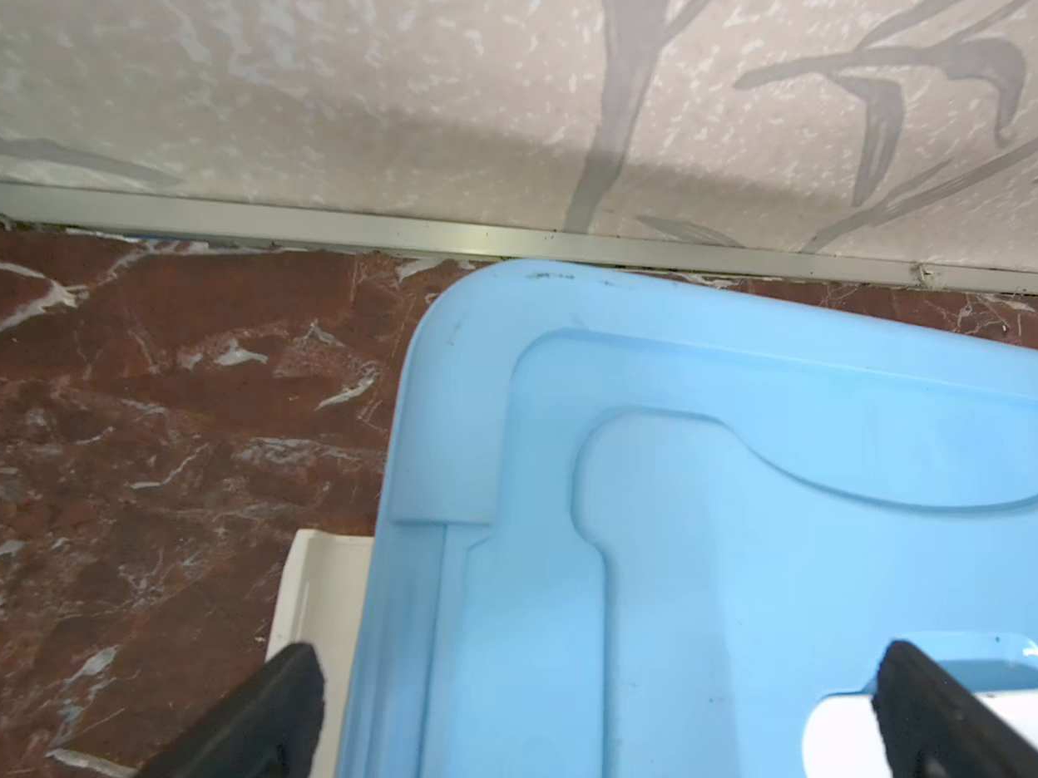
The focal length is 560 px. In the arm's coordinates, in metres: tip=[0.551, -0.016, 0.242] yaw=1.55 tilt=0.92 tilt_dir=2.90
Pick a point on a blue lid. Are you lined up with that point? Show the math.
Blue lid: at (704, 489)
Going straight down, the gripper lands at: (542, 664)
Gap right in the image ≈ 0.046 m
Gap up in the image ≈ 0.041 m
Image right, in the arm's axes = (cos(yaw), sin(yaw)) = (cos(1.55), sin(1.55)) = (0.021, 1.000)
Image up, in the arm's axes = (-sin(yaw), cos(yaw)) = (-1.000, 0.021)
Move = gap right * image right + gap up * image up = 0.046 * (0.021, 1.000) + 0.041 * (-1.000, 0.021) = (-0.040, 0.047) m
New position = tip + move = (0.551, -0.016) + (-0.040, 0.047) = (0.511, 0.031) m
Distance to move = sqrt((-0.040)^2 + 0.047^2) = 0.062 m
Lined up (within 0.02 m)? 0.062 >= 0.02, so no
